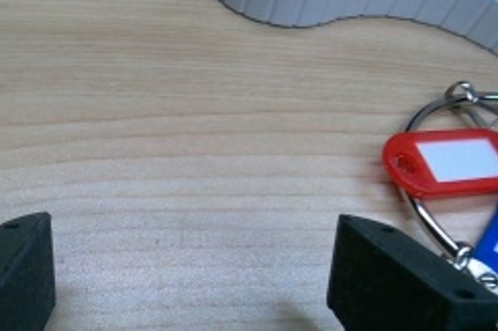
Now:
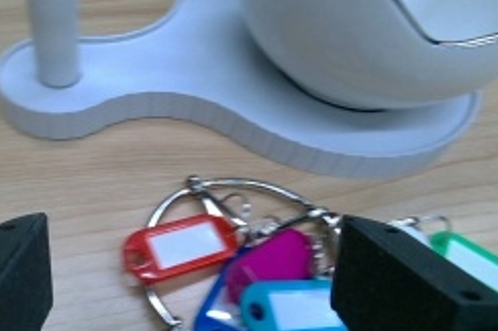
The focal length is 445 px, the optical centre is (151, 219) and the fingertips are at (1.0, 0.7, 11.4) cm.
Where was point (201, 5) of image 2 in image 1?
out of view
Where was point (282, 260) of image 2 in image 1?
out of view
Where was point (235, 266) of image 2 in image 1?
out of view
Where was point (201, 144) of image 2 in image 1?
[455, 54]
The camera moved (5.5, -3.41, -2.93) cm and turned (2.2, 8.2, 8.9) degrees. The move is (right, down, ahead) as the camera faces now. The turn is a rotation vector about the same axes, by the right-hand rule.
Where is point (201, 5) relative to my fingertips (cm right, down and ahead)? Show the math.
Match in image 1: out of view, so can't triangulate
Depth by eye ≈ 25.0 cm
Right of the camera = (x - centre x) · depth / focal length = (201 - 151) · 25.0 / 445 = 2.8 cm
Down from the camera = (y - centre y) · depth / focal length = (5 - 219) · 25.0 / 445 = -12.0 cm
Offset = (right, down, depth) - fingertips = (2.8, -12.0, 25.0) - (1.0, 0.7, 11.4) = (1.8, -12.7, 13.6) cm
Between the fingers? no
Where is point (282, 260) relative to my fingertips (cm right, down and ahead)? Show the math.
Match in image 1: out of view, so can't triangulate
Depth by eye ≈ 16.9 cm
Right of the camera = (x - centre x) · depth / focal length = (282 - 151) · 16.9 / 445 = 5.0 cm
Down from the camera = (y - centre y) · depth / focal length = (260 - 219) · 16.9 / 445 = 1.6 cm
Offset = (right, down, depth) - fingertips = (5.0, 1.6, 16.9) - (1.0, 0.7, 11.4) = (4.0, 0.9, 5.5) cm
Between the fingers? no
